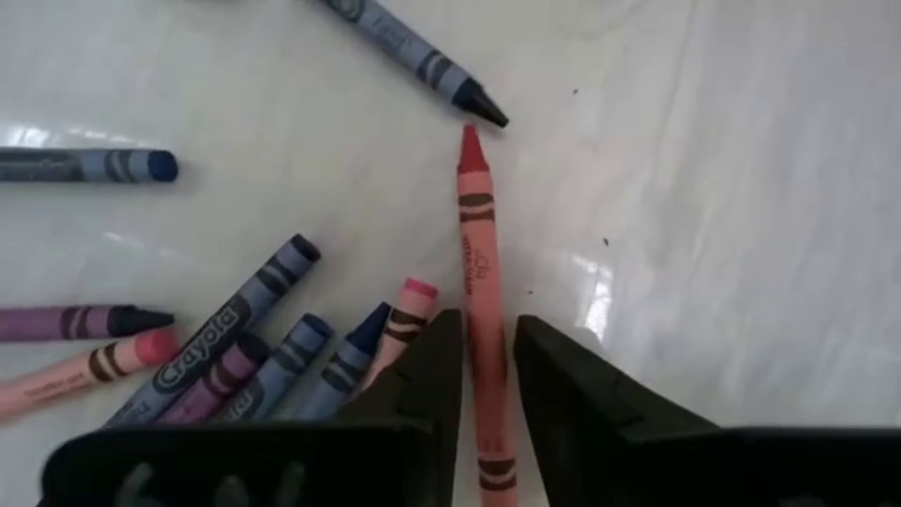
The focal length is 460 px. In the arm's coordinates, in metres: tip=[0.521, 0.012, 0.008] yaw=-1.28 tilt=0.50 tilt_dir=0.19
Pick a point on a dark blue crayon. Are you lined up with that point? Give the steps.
Dark blue crayon: at (289, 265)
Spot straight below the gripper: (498, 332)
Error right in the image ~ -0.049 m
Error up in the image ~ 0.015 m
Image right, in the arm's axes = (cos(yaw), sin(yaw)) = (cos(-1.28), sin(-1.28)) = (0.287, -0.958)
Image up, in the arm's axes = (-sin(yaw), cos(yaw)) = (0.958, 0.287)
Move = error right * image right + error up * image up = -0.049 * (0.287, -0.958) + 0.015 * (0.958, 0.287) = (0.000, 0.051) m
Target = tip + move = (0.521, 0.012) + (0.000, 0.051) = (0.521, 0.063) m
Distance to move = sqrt(0.000**2 + 0.051**2) = 0.051 m
Lined up (within 0.02 m)? 0.051 >= 0.02, so no
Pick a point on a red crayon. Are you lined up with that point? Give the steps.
Red crayon: at (473, 173)
Spot straight below the gripper: (498, 332)
Error right in the image ~ -0.007 m
Error up in the image ~ 0.036 m
Image right, in the arm's axes = (cos(yaw), sin(yaw)) = (cos(-1.28), sin(-1.28)) = (0.287, -0.958)
Image up, in the arm's axes = (-sin(yaw), cos(yaw)) = (0.958, 0.287)
Move = error right * image right + error up * image up = -0.007 * (0.287, -0.958) + 0.036 * (0.958, 0.287) = (0.032, 0.017) m
Target = tip + move = (0.521, 0.012) + (0.032, 0.017) = (0.553, 0.029) m
Distance to move = sqrt(0.032**2 + 0.017**2) = 0.036 m
Lined up (within 0.02 m)? 0.036 >= 0.02, so no
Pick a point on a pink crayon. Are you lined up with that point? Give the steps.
Pink crayon: at (148, 349)
Spot straight below the gripper: (498, 332)
Error right in the image ~ -0.078 m
Error up in the image ~ -0.004 m
Image right, in the arm's axes = (cos(yaw), sin(yaw)) = (cos(-1.28), sin(-1.28)) = (0.287, -0.958)
Image up, in the arm's axes = (-sin(yaw), cos(yaw)) = (0.958, 0.287)
Move = error right * image right + error up * image up = -0.078 * (0.287, -0.958) + (-0.004) * (0.958, 0.287) = (-0.026, 0.074) m
Target = tip + move = (0.521, 0.012) + (-0.026, 0.074) = (0.495, 0.086) m
Distance to move = sqrt((-0.026)**2 + 0.074**2) = 0.078 m
Lined up (within 0.02 m)? 0.078 >= 0.02, so no
